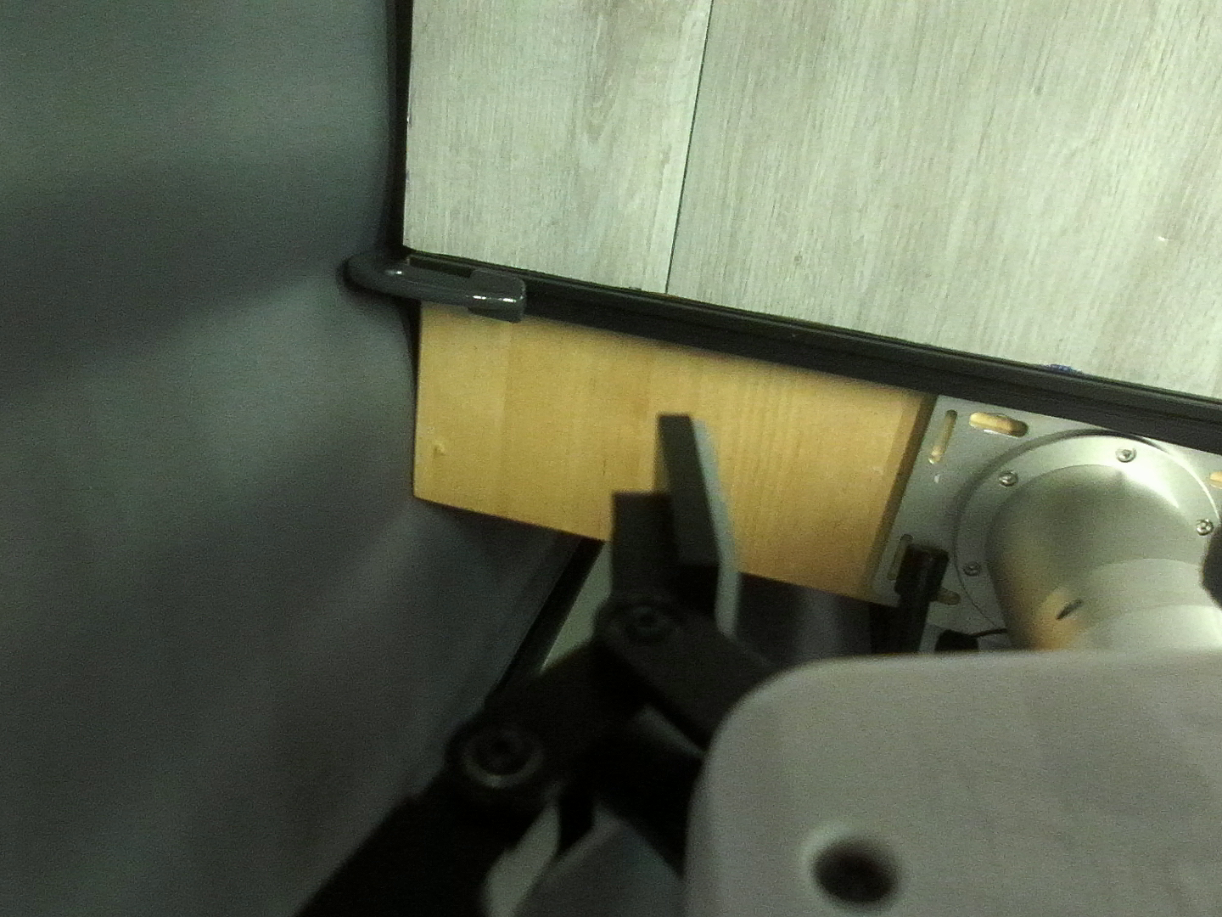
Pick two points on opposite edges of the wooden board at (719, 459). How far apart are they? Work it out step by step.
Physical span ≈ 28.9 cm
Opposite edges: (419, 396), (896, 497)
Span in pixels = √((896 − 419)² + (497 − 396)²) = 488 px
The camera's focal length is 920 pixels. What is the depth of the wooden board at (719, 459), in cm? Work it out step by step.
Depth = focal length × physical span ÷ span in pixels = 920 × 28.9 ÷ 488 = 54.5 cm
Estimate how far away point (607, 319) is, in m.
0.506
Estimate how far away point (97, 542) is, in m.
0.368
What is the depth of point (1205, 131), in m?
0.415
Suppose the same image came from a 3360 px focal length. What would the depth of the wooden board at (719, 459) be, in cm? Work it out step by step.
Depth = focal length × physical span ÷ span in pixels = 3360 × 28.9 ÷ 488 = 199.0 cm
